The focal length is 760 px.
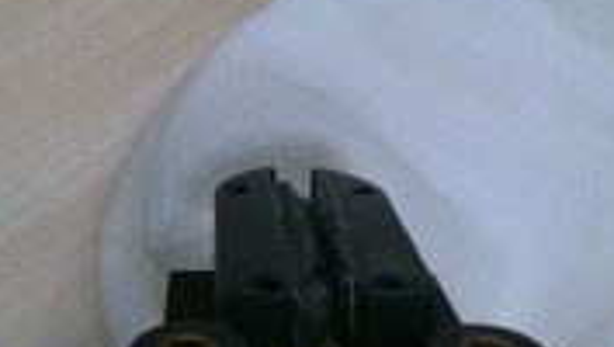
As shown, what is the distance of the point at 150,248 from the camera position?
0.11 meters

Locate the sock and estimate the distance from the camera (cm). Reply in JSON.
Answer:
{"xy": [515, 74], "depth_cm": 15.4}

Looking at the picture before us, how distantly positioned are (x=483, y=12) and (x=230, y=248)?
9.9 centimetres

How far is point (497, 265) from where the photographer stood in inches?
4.87

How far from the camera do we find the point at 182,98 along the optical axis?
5.02 inches

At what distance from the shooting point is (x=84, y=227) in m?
0.13

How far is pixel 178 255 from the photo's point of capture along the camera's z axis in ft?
0.35

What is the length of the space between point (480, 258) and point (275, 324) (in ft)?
0.18

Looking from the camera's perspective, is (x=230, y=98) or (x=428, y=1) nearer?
(x=230, y=98)

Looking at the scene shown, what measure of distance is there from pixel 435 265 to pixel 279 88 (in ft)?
0.13

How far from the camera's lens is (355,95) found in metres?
0.14

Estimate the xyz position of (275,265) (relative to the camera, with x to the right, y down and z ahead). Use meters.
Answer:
(-0.004, 0.010, 0.082)

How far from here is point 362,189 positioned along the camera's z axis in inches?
3.90

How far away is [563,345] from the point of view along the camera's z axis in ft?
0.39

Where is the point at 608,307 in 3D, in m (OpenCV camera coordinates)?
(0.048, 0.022, 0.127)

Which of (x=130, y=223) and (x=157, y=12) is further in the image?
(x=157, y=12)

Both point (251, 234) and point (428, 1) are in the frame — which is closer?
point (251, 234)

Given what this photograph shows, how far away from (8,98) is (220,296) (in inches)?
3.14
